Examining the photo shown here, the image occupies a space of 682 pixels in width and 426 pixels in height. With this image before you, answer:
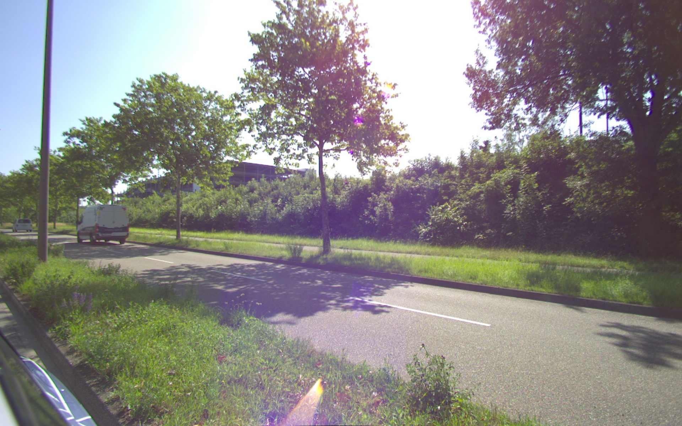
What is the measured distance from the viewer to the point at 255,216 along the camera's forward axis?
37.7 m

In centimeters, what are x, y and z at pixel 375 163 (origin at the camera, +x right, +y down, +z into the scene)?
(202, -235, 1775)

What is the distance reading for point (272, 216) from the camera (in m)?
35.4

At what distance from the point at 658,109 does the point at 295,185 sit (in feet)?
105

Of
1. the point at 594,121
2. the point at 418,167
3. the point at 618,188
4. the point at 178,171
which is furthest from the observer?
the point at 418,167

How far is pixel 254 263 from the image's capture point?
548 inches

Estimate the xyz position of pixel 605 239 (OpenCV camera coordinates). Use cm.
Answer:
(1300, 130, 1711)

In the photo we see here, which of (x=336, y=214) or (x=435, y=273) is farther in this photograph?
(x=336, y=214)

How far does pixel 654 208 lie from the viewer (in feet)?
47.1

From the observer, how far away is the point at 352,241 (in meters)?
24.2

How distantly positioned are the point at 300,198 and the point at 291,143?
15.5m

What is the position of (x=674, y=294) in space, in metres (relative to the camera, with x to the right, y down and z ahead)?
(6.45, 1.52, 6.74)

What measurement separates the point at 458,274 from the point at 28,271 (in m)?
9.85

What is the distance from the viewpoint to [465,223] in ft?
71.3

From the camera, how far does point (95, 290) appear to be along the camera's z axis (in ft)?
21.0

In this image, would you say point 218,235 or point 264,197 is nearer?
point 218,235

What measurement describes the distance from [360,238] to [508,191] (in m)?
10.8

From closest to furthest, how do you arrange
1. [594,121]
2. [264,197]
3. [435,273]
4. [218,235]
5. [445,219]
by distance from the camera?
[435,273], [594,121], [445,219], [218,235], [264,197]

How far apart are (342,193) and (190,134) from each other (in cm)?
1221

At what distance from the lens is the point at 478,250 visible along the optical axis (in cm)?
1900

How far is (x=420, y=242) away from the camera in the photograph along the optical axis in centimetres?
2256

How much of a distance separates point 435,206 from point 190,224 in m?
33.6
